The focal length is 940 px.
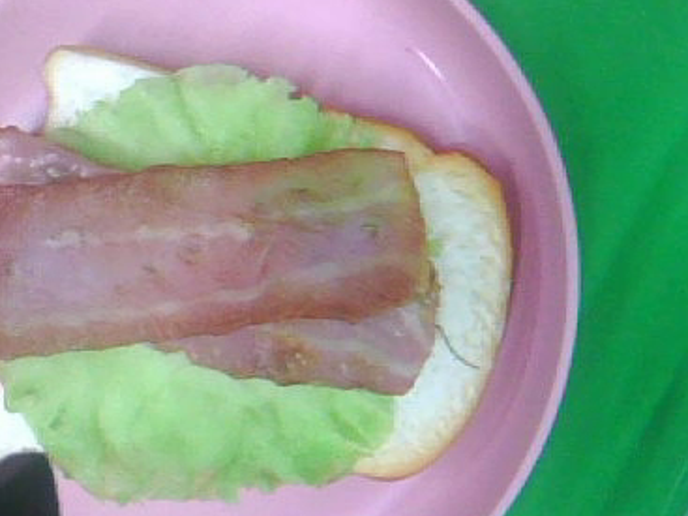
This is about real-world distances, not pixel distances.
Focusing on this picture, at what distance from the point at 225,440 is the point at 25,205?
0.079 m

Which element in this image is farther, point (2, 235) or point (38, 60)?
point (38, 60)

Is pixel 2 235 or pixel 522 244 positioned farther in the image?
pixel 522 244

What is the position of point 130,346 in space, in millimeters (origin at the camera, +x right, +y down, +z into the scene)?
(-55, 23, 246)

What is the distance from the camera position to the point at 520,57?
28.0 centimetres

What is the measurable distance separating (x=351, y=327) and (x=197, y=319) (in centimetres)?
4.0

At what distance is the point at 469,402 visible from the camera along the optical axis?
0.264 meters

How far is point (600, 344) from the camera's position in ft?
0.958

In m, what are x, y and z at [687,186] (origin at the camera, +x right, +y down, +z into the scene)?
(0.109, -0.023, 0.291)

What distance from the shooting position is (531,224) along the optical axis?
0.261 metres

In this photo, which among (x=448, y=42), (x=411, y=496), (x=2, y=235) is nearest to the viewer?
(x=2, y=235)

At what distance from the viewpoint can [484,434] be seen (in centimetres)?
27.0

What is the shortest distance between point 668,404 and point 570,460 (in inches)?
1.45

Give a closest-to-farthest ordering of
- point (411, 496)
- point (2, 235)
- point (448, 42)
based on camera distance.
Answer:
point (2, 235)
point (448, 42)
point (411, 496)

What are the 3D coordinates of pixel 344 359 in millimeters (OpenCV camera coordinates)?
(0, 27, 251)

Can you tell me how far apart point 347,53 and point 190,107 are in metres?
0.049

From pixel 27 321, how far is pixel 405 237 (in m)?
0.096

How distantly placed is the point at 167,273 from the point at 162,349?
22mm

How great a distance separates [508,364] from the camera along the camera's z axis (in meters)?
0.268

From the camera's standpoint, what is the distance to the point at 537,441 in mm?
258

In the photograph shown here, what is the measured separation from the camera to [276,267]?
0.793 ft

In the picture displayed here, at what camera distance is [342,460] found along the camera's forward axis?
260mm

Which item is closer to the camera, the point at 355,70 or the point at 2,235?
the point at 2,235
